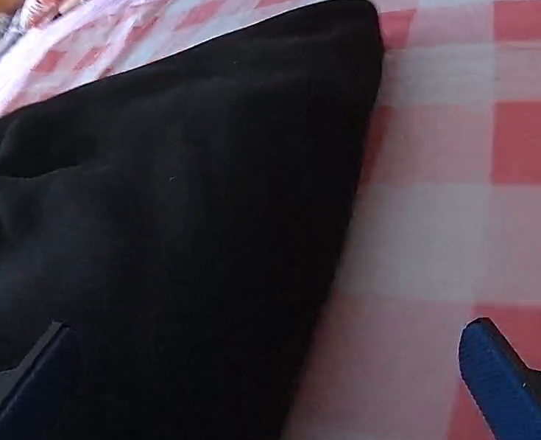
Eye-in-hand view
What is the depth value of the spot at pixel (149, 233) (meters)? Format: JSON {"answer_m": 0.171}
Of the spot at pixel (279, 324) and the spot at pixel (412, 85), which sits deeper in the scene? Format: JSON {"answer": "spot at pixel (412, 85)"}
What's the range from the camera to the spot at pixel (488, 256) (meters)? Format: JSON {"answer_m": 0.164}
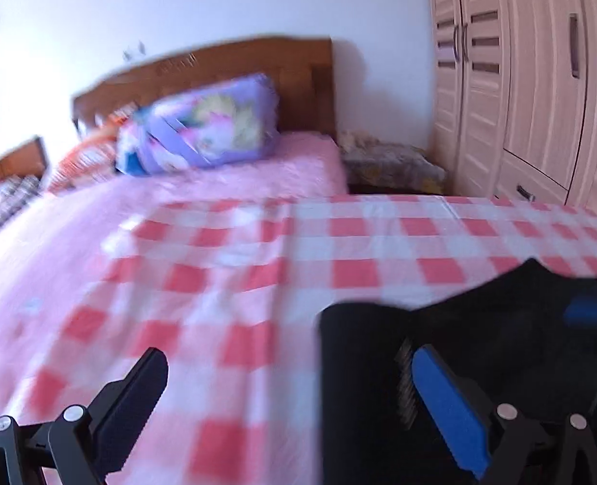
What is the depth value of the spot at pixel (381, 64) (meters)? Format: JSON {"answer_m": 1.490}
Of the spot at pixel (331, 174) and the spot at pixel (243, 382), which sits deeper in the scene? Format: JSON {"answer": "spot at pixel (331, 174)"}
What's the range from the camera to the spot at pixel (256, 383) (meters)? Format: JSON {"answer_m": 0.239}
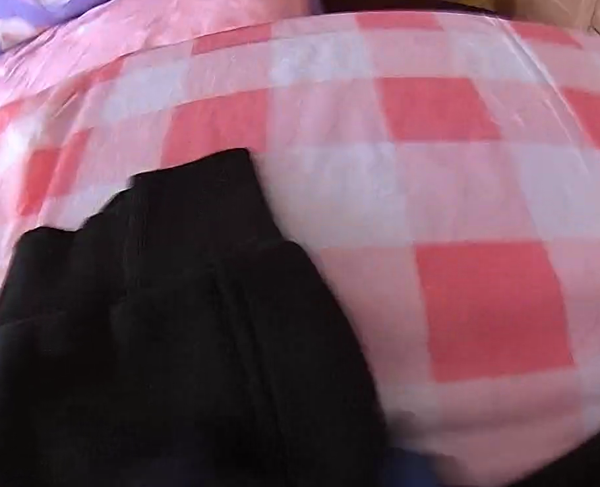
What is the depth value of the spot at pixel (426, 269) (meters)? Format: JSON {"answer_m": 0.148}
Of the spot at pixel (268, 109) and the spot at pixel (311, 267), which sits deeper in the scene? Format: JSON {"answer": "spot at pixel (268, 109)"}
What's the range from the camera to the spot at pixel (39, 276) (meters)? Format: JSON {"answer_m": 0.165}
